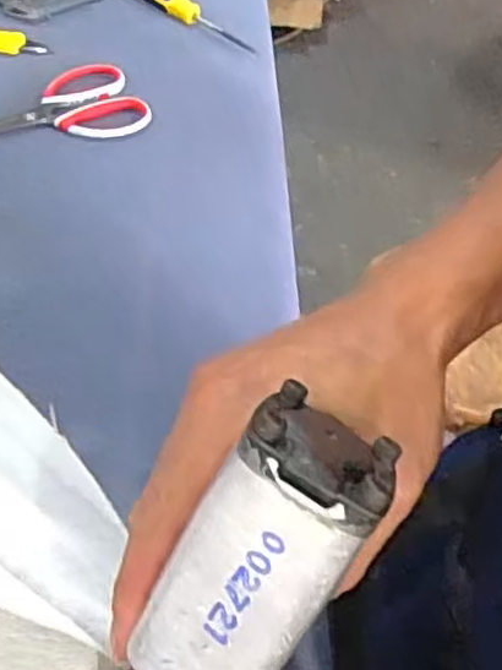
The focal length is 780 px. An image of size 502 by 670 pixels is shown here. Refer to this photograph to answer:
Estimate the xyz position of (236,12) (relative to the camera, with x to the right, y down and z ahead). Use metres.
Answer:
(-0.016, -0.394, 0.915)

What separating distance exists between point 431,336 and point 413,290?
0.018m

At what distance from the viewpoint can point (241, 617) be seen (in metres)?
0.225

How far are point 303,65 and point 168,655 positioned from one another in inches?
82.53

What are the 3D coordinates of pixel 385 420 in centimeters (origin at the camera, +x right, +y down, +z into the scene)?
(4.2, 2.6, 26.3)

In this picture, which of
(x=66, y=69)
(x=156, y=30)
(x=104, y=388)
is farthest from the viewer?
(x=156, y=30)

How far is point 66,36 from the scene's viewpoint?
817mm

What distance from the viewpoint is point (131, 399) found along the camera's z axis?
565mm

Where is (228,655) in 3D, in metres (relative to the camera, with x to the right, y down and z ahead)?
(-0.008, 0.087, 0.229)

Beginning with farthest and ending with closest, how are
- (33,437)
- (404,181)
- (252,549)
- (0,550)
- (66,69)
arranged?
(404,181) → (66,69) → (33,437) → (0,550) → (252,549)

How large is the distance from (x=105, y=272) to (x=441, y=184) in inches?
60.11

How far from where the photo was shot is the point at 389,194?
6.373 feet

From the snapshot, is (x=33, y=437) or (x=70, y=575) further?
(x=33, y=437)

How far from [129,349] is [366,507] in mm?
401

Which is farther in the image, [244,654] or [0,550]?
[0,550]

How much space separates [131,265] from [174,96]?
0.243 metres

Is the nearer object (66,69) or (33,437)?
(33,437)

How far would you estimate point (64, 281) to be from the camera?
24.08 inches

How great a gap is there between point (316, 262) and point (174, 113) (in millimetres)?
963

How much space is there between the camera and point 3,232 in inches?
24.43

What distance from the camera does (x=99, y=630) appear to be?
286 millimetres

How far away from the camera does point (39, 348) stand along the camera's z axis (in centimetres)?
56.5

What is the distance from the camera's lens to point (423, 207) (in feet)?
6.316
